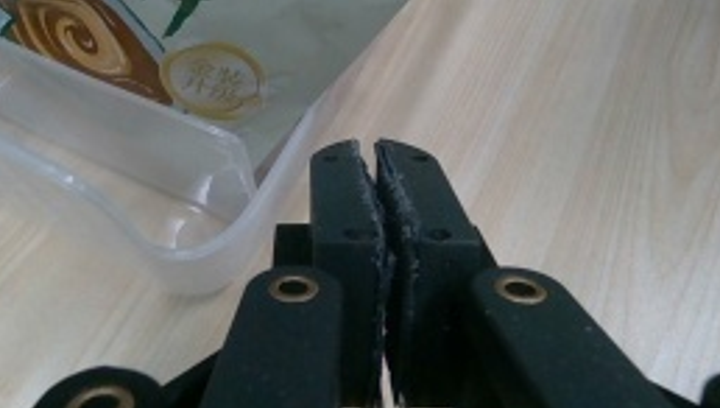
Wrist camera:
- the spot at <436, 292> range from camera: 82 mm
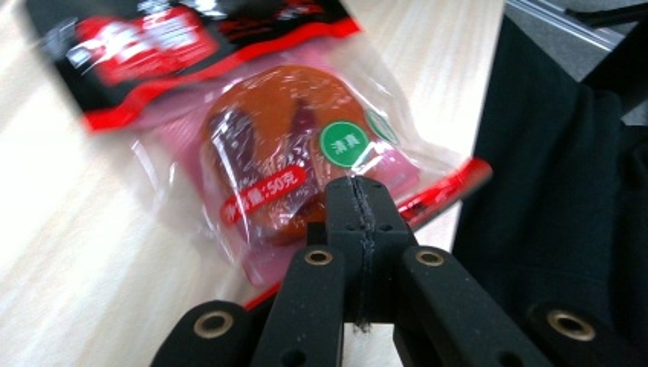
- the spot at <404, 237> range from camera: 75 mm
